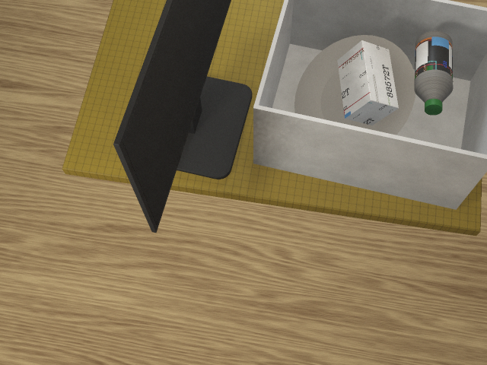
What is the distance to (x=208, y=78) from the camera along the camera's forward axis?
1352 mm

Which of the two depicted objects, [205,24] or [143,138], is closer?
[143,138]

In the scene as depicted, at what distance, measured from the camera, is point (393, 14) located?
4.016ft

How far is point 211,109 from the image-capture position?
1323 mm

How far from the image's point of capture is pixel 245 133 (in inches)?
51.65

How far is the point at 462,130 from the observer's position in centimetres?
130.5

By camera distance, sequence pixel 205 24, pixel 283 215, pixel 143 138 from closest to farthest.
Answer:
pixel 143 138, pixel 205 24, pixel 283 215

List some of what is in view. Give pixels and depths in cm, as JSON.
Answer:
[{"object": "monitor", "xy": [175, 106], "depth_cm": 104.9}]

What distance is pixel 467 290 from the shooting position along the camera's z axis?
6.163 ft

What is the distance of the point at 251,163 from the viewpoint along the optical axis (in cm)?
128.5

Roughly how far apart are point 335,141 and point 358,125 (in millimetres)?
139

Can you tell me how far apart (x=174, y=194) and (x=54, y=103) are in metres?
0.527

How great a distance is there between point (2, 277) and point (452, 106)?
4.435 ft

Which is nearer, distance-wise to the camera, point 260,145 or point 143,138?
point 143,138

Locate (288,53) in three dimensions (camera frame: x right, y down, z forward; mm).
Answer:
(95, -275, 1383)

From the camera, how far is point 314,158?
119.6 centimetres

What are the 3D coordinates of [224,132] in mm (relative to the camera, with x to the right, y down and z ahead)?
(-39, -100, 1302)

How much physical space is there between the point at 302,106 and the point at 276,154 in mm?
136
